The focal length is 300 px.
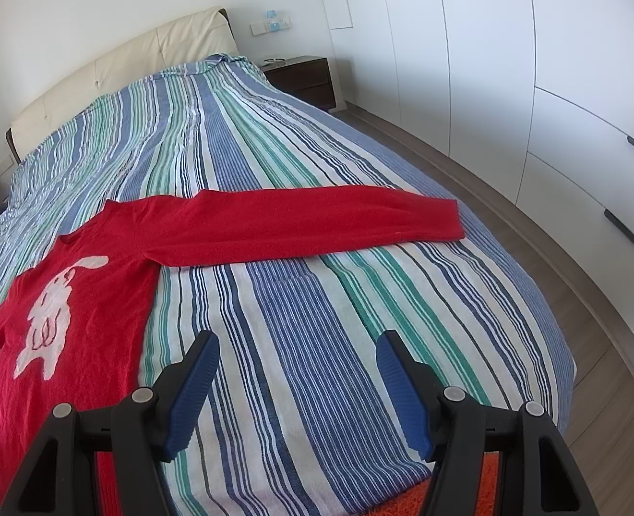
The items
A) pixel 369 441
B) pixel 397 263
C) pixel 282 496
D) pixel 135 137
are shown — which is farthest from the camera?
pixel 135 137

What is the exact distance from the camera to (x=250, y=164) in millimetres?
412

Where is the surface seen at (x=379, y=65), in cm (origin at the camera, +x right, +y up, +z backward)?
(35.1, 101.4, -132.1)

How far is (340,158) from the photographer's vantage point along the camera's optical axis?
0.384 m

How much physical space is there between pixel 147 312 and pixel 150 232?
13.7cm

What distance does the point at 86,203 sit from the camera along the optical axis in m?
0.513

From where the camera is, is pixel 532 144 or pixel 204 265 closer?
pixel 204 265

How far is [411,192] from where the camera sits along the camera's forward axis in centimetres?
31.0

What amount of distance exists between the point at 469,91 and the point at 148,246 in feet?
3.625

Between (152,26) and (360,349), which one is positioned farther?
(152,26)

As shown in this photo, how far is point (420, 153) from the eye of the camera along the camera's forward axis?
4.472 ft

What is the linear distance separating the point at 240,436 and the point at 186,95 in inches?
54.99

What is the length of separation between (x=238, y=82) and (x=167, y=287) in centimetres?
114.7

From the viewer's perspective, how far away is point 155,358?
222mm

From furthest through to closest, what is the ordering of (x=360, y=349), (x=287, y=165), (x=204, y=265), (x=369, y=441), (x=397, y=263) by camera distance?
(x=287, y=165) > (x=204, y=265) > (x=397, y=263) > (x=360, y=349) > (x=369, y=441)

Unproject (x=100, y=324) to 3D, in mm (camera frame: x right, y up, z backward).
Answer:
(-231, -73, -253)

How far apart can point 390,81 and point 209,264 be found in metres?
1.461

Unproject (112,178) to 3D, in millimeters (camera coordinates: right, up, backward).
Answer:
(-490, 192, -576)

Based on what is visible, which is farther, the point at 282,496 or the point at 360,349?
the point at 360,349

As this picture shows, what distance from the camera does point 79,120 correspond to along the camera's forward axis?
3.756 ft

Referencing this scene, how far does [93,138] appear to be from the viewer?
106.9 centimetres

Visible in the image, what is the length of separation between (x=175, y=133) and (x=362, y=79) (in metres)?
1.316

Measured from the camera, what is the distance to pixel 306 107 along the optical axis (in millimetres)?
600
